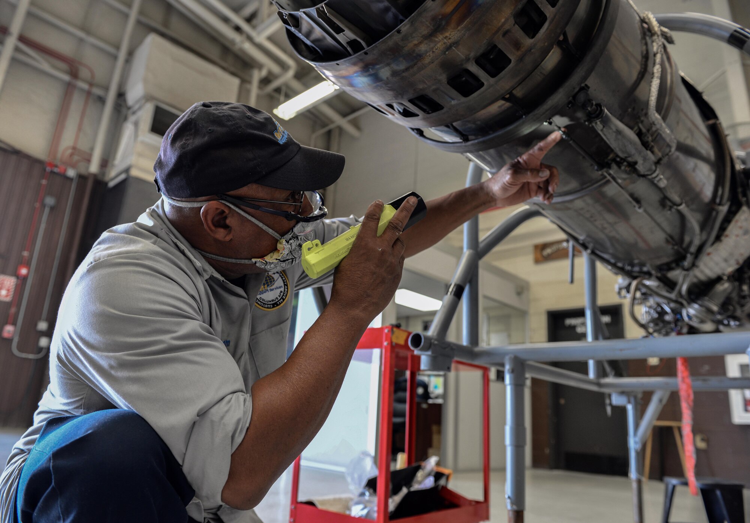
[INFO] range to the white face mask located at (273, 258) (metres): 0.971
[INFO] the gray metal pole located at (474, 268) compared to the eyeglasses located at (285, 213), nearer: eyeglasses
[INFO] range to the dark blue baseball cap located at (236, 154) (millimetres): 867
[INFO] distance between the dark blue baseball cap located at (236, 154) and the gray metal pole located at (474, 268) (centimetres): 96.9
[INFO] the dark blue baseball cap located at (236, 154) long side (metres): 0.262
